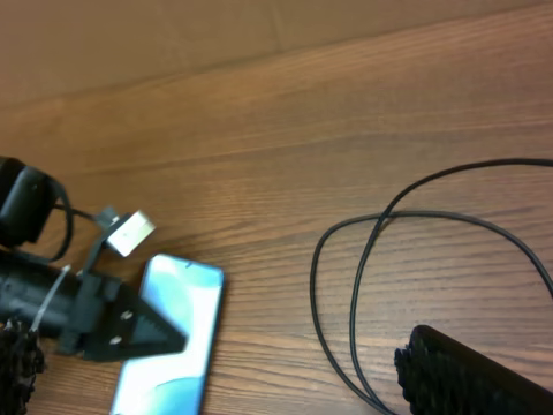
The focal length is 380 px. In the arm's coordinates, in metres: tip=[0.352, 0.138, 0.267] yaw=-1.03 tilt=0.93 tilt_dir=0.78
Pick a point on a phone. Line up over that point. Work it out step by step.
Phone: at (159, 390)
Where the gripper would land: (321, 381)
Gap right in the image: about -0.134 m
Gap up in the image: about -0.008 m
Image right, in the arm's axes = (cos(yaw), sin(yaw)) = (cos(-1.03), sin(-1.03)) = (0.515, -0.857)
Image up, in the arm's axes = (-sin(yaw), cos(yaw)) = (0.857, 0.515)
Move = gap right * image right + gap up * image up = -0.134 * (0.515, -0.857) + (-0.008) * (0.857, 0.515) = (-0.076, 0.111) m
New position = tip + move = (0.352, 0.138) + (-0.076, 0.111) = (0.276, 0.249) m
Length of the move = sqrt((-0.076)^2 + 0.111^2) = 0.135 m
Already lined up (within 0.02 m)? 0.135 >= 0.02, so no
